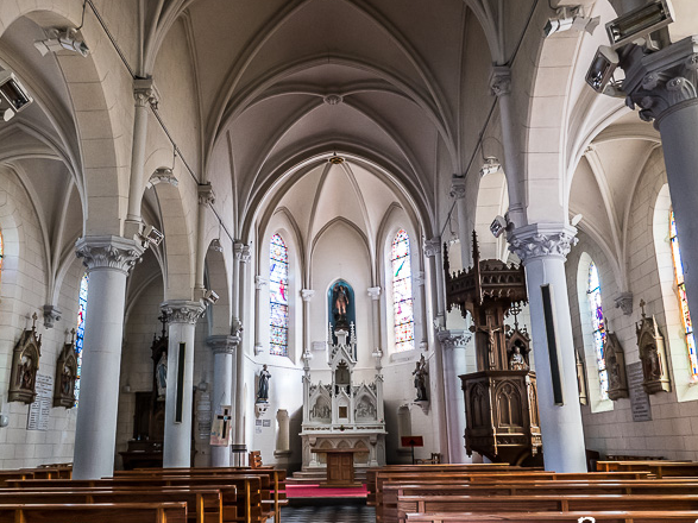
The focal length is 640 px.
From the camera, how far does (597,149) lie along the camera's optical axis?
47.8 ft

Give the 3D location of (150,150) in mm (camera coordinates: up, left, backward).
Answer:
(1975, 3533, -11311)

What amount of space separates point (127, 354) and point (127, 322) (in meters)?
1.12

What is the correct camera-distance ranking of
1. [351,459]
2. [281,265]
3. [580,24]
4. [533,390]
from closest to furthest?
[580,24]
[533,390]
[351,459]
[281,265]

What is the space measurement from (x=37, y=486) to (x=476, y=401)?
7.85m

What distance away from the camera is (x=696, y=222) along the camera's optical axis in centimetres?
499

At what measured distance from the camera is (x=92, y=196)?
9856 millimetres

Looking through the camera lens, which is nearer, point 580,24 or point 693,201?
point 693,201

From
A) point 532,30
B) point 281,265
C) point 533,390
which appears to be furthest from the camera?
point 281,265

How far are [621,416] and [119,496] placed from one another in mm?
13907

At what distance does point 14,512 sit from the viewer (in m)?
3.45

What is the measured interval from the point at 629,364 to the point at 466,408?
16.7ft

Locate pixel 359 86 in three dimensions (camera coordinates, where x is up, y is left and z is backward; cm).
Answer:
(503, -30, -1850)

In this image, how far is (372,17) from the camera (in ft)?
49.6

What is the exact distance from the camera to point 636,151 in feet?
47.1

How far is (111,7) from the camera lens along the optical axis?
32.1 feet

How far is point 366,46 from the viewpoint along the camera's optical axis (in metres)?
16.7

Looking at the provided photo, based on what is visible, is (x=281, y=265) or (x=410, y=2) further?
(x=281, y=265)

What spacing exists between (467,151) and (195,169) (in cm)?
622

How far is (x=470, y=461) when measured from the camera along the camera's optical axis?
51.1 feet

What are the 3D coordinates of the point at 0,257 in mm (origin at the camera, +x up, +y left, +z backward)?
(100, 8413, -15184)

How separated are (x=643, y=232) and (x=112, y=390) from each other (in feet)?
38.0

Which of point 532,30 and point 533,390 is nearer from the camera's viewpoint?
point 532,30
